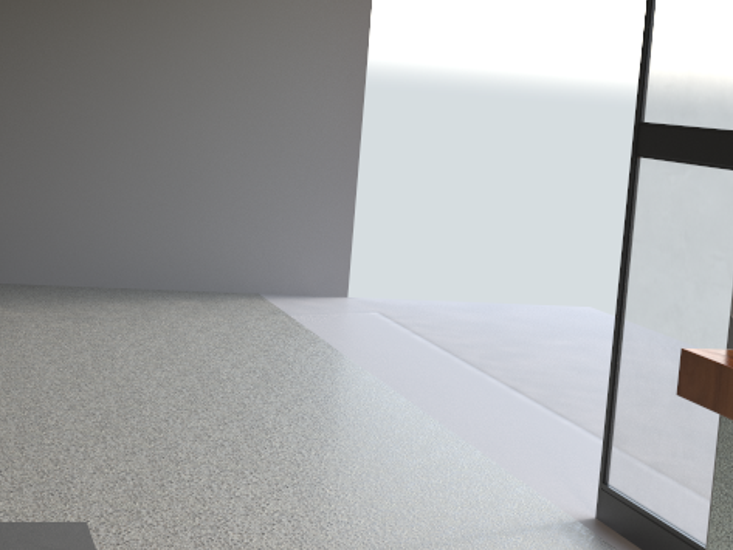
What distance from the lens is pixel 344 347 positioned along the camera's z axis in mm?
5960

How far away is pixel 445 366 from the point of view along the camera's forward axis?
227 inches

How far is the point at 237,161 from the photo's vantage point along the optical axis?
23.3 ft

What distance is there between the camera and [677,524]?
26.7 feet

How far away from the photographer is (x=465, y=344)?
20.7 ft

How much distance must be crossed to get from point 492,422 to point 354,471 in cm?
92

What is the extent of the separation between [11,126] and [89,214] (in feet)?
1.94

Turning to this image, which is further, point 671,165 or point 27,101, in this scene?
point 27,101

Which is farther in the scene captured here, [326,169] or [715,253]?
[326,169]

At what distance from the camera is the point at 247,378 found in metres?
5.17

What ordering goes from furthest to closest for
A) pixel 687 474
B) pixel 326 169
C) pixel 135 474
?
pixel 687 474 > pixel 326 169 > pixel 135 474

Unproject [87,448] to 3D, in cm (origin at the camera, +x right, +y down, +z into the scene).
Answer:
(-82, 51, 402)

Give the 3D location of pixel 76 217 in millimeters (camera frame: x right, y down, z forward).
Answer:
(-1470, -289, 6882)

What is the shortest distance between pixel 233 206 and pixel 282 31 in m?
0.95

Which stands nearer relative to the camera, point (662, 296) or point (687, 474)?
point (662, 296)

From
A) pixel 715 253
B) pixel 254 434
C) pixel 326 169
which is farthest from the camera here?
pixel 326 169

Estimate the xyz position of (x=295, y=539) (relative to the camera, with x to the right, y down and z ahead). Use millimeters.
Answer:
(-177, 647, 3412)

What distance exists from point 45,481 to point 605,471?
4.95 feet

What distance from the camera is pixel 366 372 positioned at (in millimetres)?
5483

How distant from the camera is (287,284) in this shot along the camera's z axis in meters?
7.28

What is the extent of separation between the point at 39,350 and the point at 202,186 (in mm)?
1951

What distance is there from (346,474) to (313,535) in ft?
1.87

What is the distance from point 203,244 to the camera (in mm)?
7108
